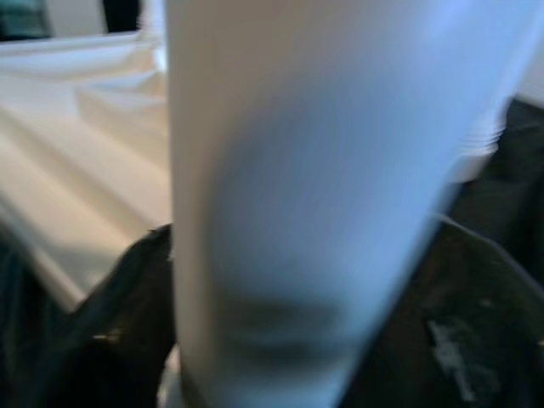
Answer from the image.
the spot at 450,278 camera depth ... 6.7 centimetres.
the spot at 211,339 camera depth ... 6.2 centimetres.
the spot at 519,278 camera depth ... 6.3 centimetres.
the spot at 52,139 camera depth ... 26.4 centimetres.
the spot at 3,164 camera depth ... 22.1 centimetres.
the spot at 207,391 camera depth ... 6.7 centimetres.
